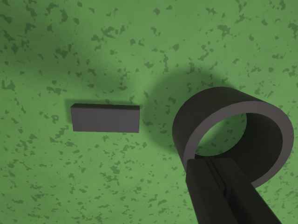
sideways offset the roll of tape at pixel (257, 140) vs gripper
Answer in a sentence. The side-to-side move that centers the gripper on the roll of tape at pixel (257, 140) is 7.8 centimeters right.
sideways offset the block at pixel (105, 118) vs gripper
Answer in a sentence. The side-to-side move that centers the gripper on the block at pixel (105, 118) is 7.6 centimeters left.
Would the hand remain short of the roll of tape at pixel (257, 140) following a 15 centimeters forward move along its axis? No
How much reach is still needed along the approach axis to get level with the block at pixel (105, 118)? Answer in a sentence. Measured along the approach axis, the fingertips are short of the block at pixel (105, 118) by 6.5 centimeters.
